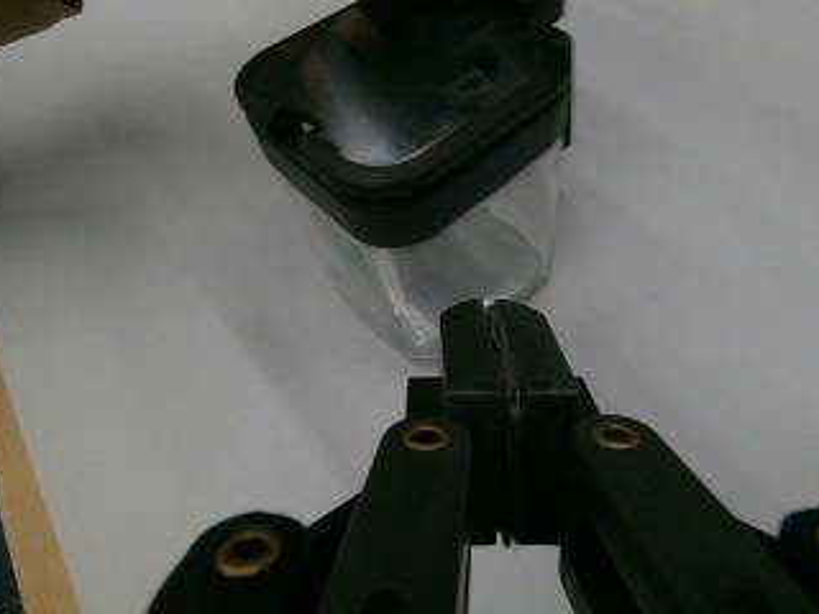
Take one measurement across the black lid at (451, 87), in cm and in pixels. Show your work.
Physical size ≈ 8.0 cm
Endpoints: (286, 174), (558, 32)
Size in pixels = √((558 − 286)² + (174 − 32)²) = 307 px
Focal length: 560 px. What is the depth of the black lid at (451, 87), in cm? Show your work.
Depth = focal length × physical size / size in pixels = 560 × 8.0 / 307 = 14.6 cm
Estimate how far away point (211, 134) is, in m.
0.286
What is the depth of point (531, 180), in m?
0.152
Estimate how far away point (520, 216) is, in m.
0.167
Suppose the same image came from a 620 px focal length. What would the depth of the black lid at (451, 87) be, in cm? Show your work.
Depth = focal length × physical size / size in pixels = 620 × 8.0 / 307 = 16.2 cm
